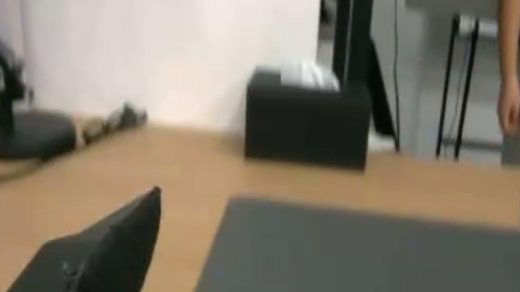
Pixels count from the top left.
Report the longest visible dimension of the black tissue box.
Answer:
196 millimeters.
